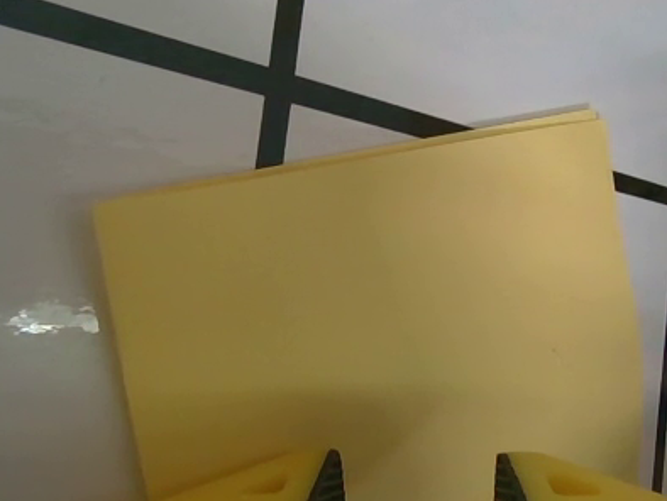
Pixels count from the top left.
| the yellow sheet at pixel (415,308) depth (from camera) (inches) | 4 |
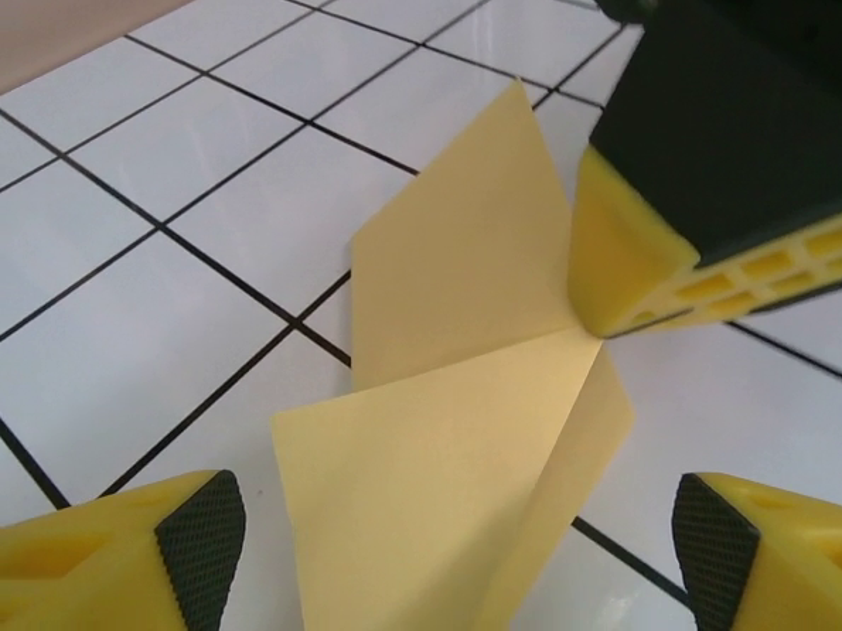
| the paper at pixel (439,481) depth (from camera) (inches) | 5 |
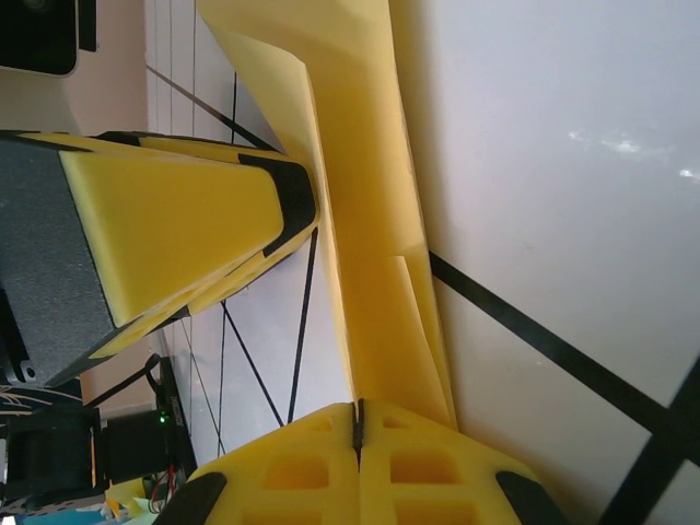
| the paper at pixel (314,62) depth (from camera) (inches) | 4 |
